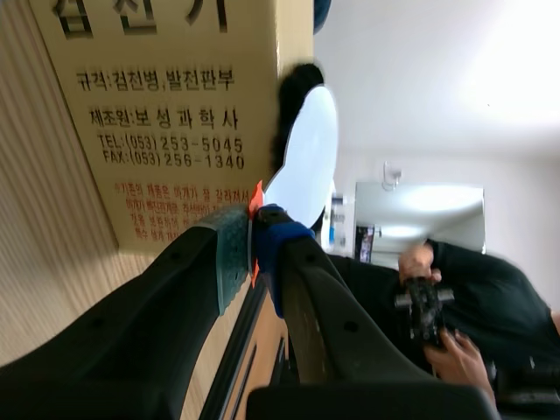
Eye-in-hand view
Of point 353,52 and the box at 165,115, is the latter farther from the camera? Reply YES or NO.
NO
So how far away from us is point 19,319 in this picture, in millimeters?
The camera is 151 mm from point 19,319.
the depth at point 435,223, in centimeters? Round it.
Looks like 290 cm.
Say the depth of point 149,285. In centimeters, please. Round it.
Maybe 7 cm.
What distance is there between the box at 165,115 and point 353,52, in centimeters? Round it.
~157 cm
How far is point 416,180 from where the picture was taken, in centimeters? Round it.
Point 416,180 sits about 247 cm away.
